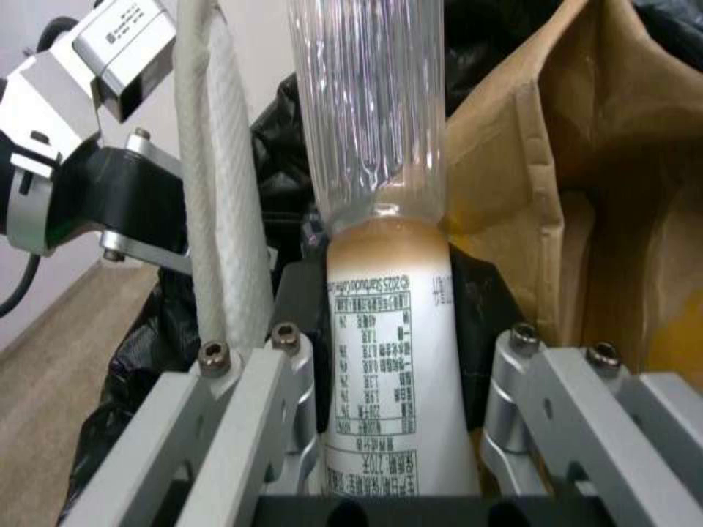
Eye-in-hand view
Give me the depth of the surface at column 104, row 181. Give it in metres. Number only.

0.154

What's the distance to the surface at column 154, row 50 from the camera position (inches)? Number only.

6.9

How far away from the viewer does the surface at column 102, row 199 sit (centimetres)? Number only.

15.4

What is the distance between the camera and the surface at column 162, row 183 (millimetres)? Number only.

165

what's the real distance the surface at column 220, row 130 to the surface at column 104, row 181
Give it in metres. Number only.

0.072

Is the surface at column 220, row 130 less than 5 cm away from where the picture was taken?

no

